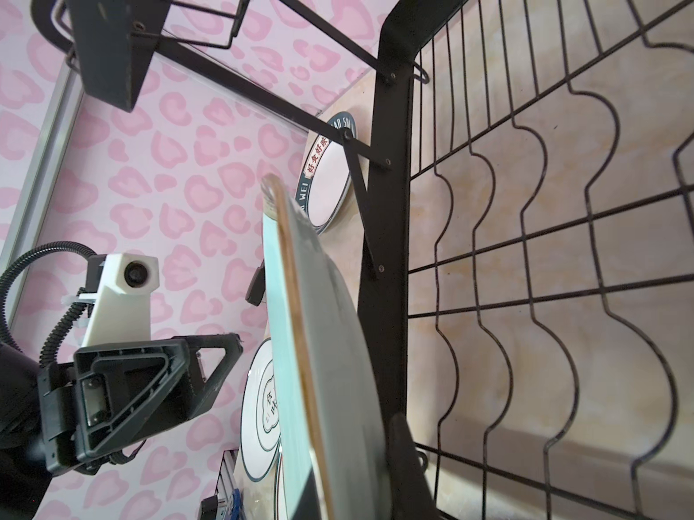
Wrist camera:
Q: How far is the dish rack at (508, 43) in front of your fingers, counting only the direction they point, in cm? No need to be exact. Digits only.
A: 23
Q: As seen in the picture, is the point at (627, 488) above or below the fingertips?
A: below
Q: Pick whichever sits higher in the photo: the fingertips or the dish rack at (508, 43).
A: the dish rack at (508, 43)
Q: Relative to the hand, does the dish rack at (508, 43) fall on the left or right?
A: right
